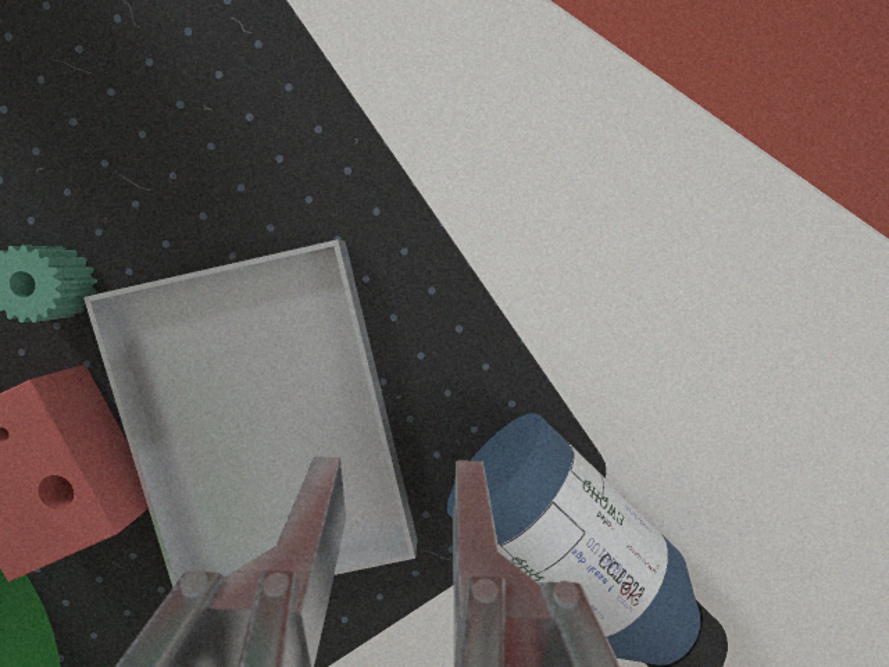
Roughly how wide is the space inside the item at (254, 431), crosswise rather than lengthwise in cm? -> 9.1 cm.
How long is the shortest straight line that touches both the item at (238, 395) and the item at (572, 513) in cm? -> 1.8 cm.
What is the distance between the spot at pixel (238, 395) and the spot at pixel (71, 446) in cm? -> 5.7 cm.
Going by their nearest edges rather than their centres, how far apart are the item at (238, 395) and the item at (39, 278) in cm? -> 0.4 cm.
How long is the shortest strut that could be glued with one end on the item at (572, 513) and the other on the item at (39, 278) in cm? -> 15.6 cm.
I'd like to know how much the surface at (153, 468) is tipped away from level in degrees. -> 89 deg.
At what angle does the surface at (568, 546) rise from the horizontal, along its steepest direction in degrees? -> 5 deg.
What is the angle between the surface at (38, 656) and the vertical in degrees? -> 4 deg.
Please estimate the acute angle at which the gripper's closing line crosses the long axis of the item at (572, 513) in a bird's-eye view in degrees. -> 43 deg.
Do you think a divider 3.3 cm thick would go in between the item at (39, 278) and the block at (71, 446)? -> No.
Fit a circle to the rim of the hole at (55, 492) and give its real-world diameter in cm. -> 1.3 cm.
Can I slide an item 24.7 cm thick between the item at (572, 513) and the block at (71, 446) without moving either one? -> No.
